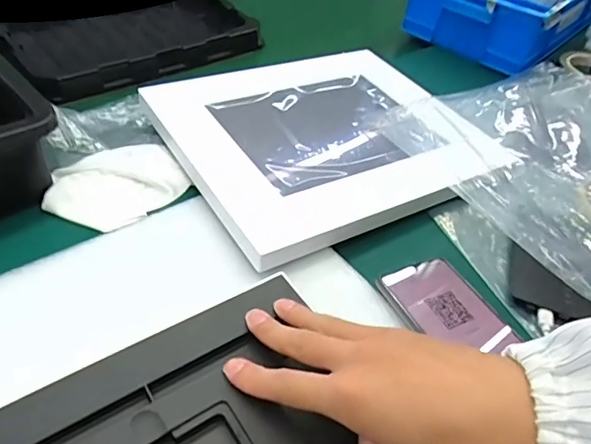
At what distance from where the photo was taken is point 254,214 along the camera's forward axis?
1.266 feet

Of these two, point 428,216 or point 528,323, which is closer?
point 528,323

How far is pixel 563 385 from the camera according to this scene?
19.4 centimetres

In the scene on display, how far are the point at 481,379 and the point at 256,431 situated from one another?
121 millimetres

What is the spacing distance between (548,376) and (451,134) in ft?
1.120

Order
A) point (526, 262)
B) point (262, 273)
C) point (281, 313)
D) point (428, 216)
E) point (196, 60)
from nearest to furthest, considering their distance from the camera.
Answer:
point (281, 313) → point (262, 273) → point (526, 262) → point (428, 216) → point (196, 60)

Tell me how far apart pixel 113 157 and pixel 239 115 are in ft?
0.408

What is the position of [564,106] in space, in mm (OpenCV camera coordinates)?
(349, -149, 629)

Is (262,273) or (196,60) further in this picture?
(196,60)

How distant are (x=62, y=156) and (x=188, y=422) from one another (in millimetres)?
271

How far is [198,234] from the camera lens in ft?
1.243

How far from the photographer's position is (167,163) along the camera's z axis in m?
0.444

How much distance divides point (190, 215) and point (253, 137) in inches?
4.23

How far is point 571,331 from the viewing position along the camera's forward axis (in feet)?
0.673

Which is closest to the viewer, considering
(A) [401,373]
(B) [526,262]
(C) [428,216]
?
(A) [401,373]

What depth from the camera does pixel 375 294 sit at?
0.358 metres

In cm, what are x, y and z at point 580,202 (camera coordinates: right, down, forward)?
(26.5, -1.8, 45.1)

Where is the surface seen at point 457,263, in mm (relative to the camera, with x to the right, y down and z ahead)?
(138, 35, 411)

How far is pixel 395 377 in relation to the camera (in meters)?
0.221

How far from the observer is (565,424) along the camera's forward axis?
0.607 feet

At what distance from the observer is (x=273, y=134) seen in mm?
476

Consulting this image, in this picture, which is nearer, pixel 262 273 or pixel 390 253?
pixel 262 273

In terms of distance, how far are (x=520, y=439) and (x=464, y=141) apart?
348mm
